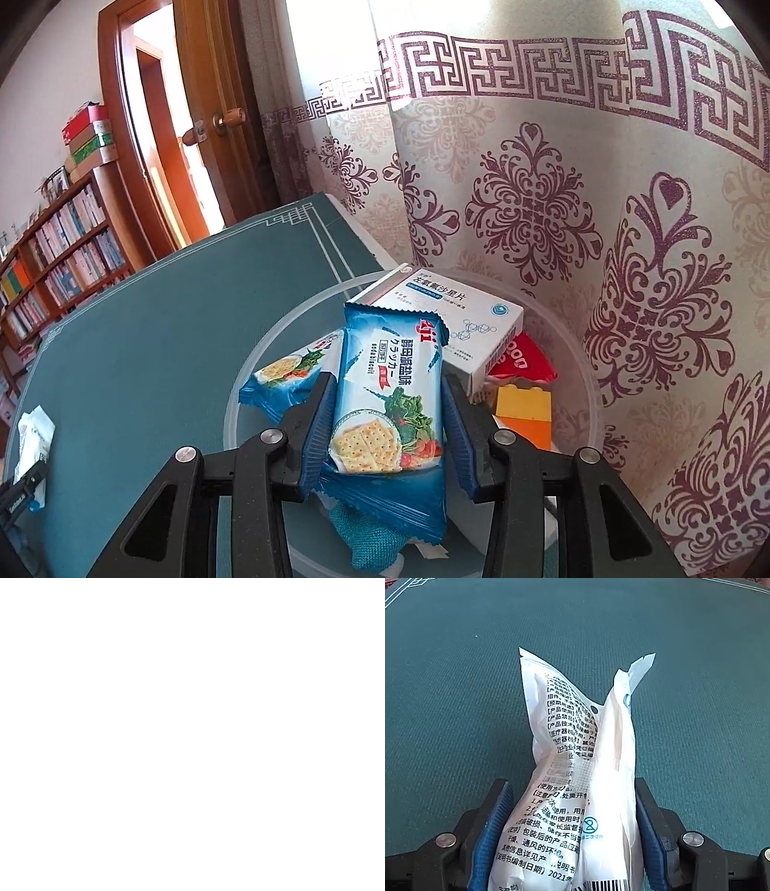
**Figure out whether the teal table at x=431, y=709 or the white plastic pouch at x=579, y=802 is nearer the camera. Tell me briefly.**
That's the white plastic pouch.

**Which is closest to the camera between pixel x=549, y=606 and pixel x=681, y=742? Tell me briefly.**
Looks like pixel x=681, y=742.

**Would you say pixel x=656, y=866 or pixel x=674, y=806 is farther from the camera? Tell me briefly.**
I think pixel x=674, y=806.

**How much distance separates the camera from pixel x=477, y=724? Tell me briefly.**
I'd say 6.9 in.

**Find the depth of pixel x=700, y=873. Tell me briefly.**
Around 2.5 in.

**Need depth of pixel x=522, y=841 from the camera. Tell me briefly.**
That's 3.2 in.

